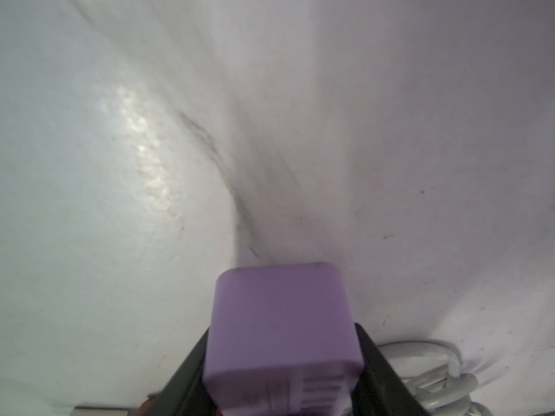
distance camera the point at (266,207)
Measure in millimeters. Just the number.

66

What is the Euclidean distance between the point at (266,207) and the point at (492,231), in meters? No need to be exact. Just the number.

0.07

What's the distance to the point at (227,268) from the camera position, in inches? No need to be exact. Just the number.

3

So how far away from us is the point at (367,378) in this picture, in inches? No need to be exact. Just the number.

3

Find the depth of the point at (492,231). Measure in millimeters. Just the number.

73

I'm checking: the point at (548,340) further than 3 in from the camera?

yes

